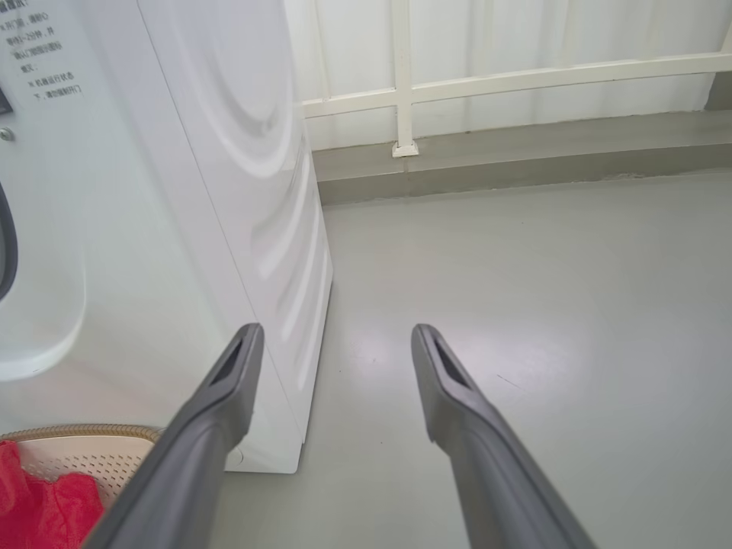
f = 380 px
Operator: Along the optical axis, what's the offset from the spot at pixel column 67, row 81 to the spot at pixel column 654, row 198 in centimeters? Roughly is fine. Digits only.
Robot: 70
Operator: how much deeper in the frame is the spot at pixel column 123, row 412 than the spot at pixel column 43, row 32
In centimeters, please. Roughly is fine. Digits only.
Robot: 21
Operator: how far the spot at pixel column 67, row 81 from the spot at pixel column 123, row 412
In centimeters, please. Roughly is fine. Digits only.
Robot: 33
